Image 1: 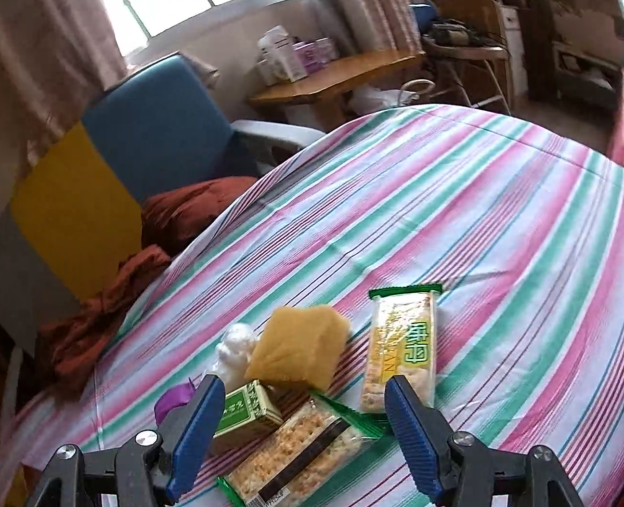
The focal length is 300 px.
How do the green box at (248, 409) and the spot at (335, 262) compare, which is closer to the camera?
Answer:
green box at (248, 409)
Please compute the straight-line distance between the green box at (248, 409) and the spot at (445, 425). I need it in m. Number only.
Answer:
0.152
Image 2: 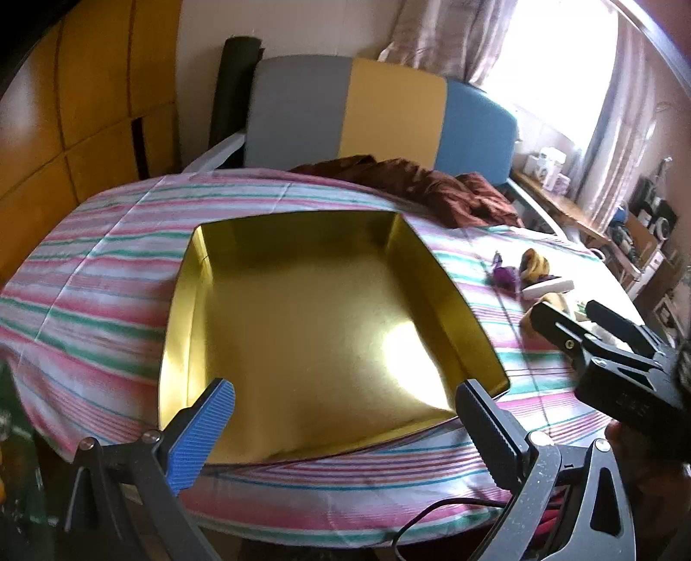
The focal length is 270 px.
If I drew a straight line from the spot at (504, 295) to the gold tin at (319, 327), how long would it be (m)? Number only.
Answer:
0.285
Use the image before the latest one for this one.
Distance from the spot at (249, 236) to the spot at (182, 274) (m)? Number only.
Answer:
0.109
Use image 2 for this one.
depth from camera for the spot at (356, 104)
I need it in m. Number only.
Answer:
0.781
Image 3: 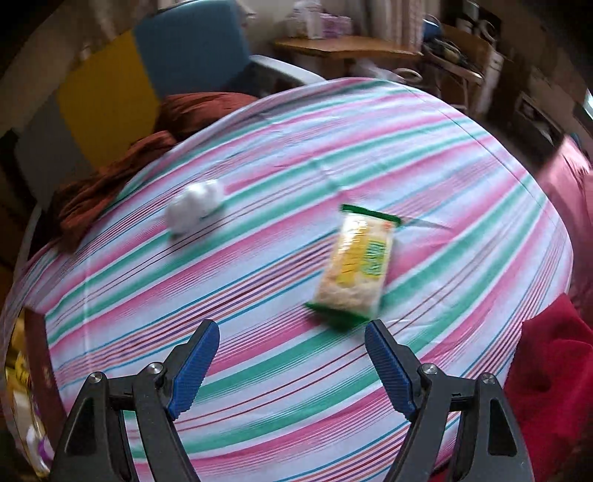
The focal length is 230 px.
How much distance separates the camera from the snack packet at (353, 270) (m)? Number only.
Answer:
0.178
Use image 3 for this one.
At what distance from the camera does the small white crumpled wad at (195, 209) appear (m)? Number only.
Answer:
0.229
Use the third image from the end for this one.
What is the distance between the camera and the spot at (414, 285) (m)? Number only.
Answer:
0.225
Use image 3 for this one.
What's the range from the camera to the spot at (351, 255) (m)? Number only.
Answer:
0.185
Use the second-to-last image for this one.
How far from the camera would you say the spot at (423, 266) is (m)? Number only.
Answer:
0.314
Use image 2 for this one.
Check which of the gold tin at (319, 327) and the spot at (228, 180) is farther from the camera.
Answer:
spot at (228, 180)
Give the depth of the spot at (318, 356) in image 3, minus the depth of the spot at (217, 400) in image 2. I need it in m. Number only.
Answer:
0.076
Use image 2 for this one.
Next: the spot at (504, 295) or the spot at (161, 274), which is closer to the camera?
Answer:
spot at (161, 274)
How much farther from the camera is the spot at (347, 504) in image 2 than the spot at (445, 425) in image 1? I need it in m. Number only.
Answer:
0.087
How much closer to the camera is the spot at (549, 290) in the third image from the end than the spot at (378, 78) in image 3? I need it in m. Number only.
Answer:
0.434
